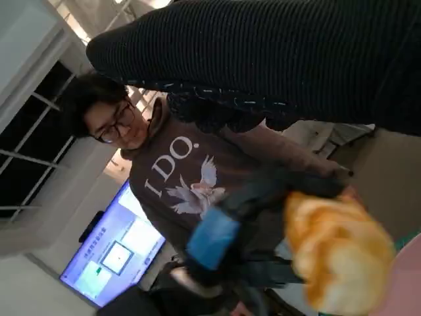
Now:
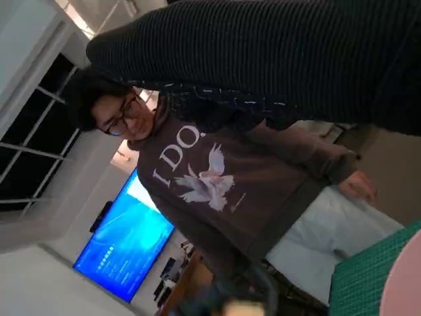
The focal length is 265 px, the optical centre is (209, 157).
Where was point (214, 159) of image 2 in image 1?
[206, 171]
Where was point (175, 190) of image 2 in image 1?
[166, 201]
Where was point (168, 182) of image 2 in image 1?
[160, 192]
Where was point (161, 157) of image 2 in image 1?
[153, 167]
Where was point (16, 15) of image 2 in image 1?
[16, 22]
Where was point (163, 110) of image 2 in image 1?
[157, 120]
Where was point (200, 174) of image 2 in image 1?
[192, 185]
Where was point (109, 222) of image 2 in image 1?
[99, 233]
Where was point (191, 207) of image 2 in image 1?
[182, 218]
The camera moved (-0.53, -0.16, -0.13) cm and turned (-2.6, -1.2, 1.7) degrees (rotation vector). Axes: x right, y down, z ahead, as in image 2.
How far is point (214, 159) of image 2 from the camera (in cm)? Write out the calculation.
Match in image 1: (206, 171)
Lens distortion: small
Without the rotation = (206, 171) rotated by (2.6, 1.2, -1.7) degrees = (212, 159)
Parallax in x = 212 - 214 = -2 px, too small to triangulate
Depth: about 65.7 cm
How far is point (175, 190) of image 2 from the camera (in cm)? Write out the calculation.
Match in image 1: (166, 201)
Lens distortion: small
Without the rotation = (166, 201) rotated by (2.6, 1.2, -1.7) degrees = (173, 190)
Parallax in x = 173 - 175 = -2 px, too small to triangulate
Depth: about 69.1 cm
